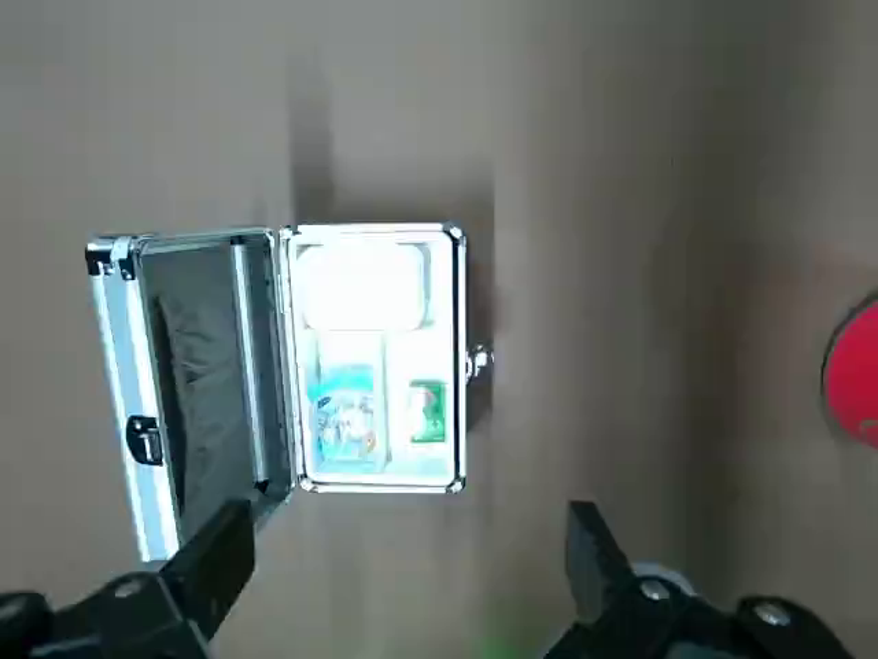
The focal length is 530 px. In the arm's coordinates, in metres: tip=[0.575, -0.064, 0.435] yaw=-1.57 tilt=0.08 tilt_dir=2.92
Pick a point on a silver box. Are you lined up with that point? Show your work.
Silver box: at (284, 357)
Going straight down, the gripper lands at: (444, 319)
Offset right in the image ≈ -0.149 m
Offset up in the image ≈ -0.036 m
Image right, in the arm's axes = (cos(yaw), sin(yaw)) = (cos(-1.57), sin(-1.57)) = (0.001, -1.000)
Image up, in the arm's axes = (-sin(yaw), cos(yaw)) = (1.000, 0.001)
Move = offset right × image right + offset up × image up = -0.149 × (0.001, -1.000) + (-0.036) × (1.000, 0.001) = (-0.036, 0.149) m
Target = tip + move = (0.575, -0.064) + (-0.036, 0.149) = (0.539, 0.085) m
Distance to move = √((-0.036)² + 0.149²) = 0.153 m
Lined up (within 0.02 m)? 0.153 ≥ 0.02, so no
